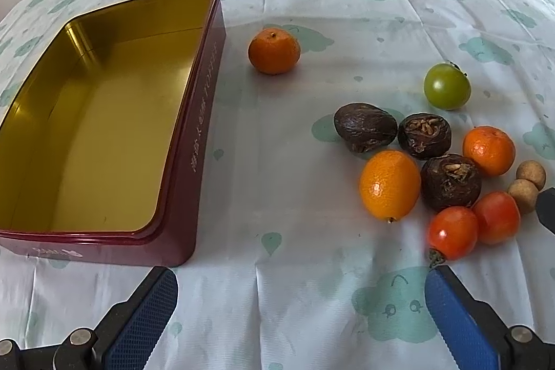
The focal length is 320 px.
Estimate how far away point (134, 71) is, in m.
0.254
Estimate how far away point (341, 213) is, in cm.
18.7
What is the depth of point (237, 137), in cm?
21.5
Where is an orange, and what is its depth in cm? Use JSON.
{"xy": [391, 177], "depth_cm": 16.4}
